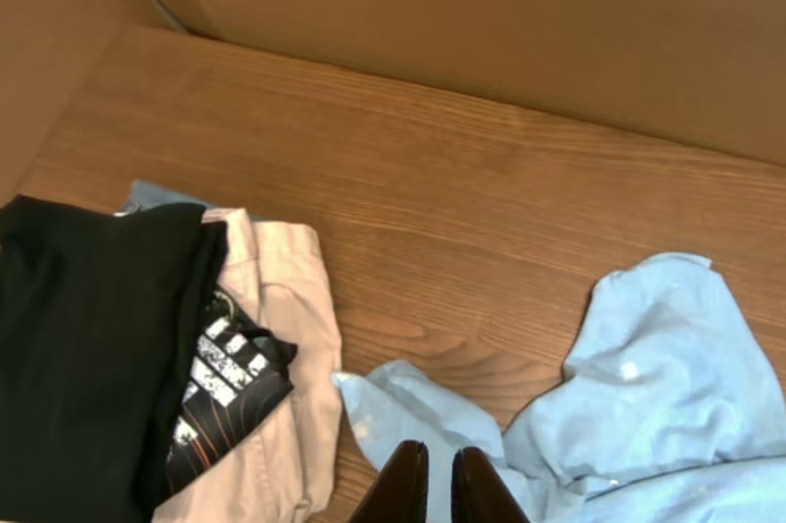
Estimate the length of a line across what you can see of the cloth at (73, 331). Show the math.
Actual span ≈ 20.9 cm
Edges: (26, 520), (103, 215)
Span in the image = √((103 − 26)² + (520 − 215)²) = 315 px
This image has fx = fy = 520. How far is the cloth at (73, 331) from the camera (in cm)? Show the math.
Depth = focal length × actual span / span in the image = 520 × 20.9 / 315 = 34.5 cm
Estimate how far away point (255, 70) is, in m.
0.578
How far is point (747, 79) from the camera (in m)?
0.417
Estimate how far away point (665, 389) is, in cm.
42.9
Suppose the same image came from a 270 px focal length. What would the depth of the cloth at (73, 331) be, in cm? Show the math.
Depth = focal length × actual span / span in the image = 270 × 20.9 / 315 = 17.9 cm
